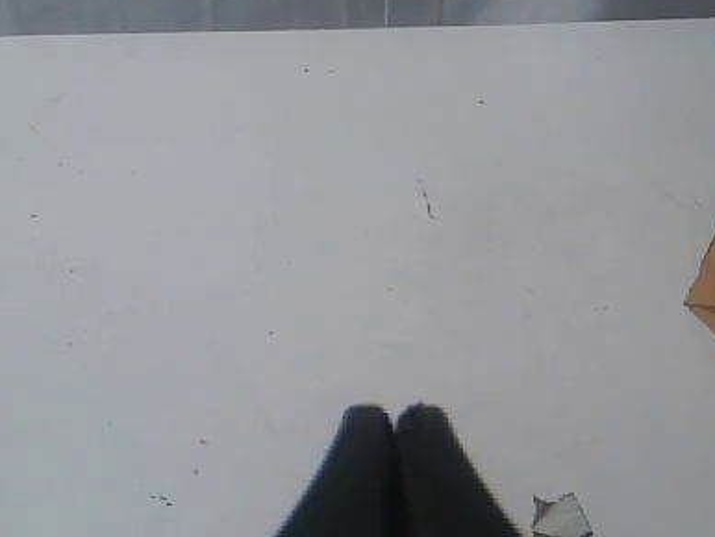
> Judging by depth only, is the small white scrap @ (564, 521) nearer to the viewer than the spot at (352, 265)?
Yes.
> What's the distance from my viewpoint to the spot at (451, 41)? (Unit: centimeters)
Looks like 69.6 cm.
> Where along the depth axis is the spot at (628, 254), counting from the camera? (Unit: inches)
Its depth is about 17.9 in.
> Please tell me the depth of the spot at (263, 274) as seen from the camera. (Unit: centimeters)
Roughly 43.9 cm from the viewpoint.
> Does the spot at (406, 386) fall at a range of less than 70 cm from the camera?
Yes.
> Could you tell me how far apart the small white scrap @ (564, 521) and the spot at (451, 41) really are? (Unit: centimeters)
Somewhere around 46.0 cm.
